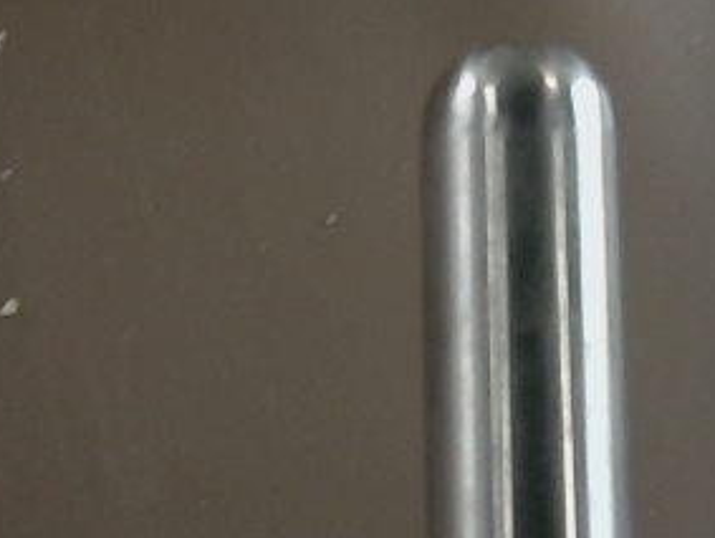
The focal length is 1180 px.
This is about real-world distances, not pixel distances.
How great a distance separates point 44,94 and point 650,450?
0.177 m

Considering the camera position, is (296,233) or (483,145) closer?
(483,145)

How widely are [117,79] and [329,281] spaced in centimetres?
7.6

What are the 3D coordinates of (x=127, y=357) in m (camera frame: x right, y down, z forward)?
(-0.054, 0.021, 0.286)

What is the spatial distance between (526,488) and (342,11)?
9.11 inches

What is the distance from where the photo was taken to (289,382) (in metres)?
0.288

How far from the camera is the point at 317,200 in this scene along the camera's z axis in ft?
0.989

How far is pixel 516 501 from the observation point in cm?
10.5

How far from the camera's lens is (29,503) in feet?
0.903

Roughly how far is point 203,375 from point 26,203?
61 millimetres

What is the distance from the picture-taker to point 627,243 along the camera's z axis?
0.306m

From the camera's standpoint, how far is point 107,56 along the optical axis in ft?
1.007

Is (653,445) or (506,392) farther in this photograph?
(653,445)

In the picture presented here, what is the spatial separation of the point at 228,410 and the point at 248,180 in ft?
0.191

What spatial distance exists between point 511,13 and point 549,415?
23.4 centimetres

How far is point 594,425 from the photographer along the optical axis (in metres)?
0.109

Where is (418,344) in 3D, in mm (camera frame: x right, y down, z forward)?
(15, 19, 293)

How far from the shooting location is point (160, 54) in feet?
1.012

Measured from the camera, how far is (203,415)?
0.933ft

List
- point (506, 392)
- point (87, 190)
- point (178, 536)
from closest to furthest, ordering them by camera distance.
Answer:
point (506, 392)
point (178, 536)
point (87, 190)

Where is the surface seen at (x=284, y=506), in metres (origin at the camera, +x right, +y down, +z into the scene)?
(-0.017, 0.055, 0.280)

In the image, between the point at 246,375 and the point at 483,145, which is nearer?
the point at 483,145

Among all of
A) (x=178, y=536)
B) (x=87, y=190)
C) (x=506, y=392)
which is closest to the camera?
(x=506, y=392)
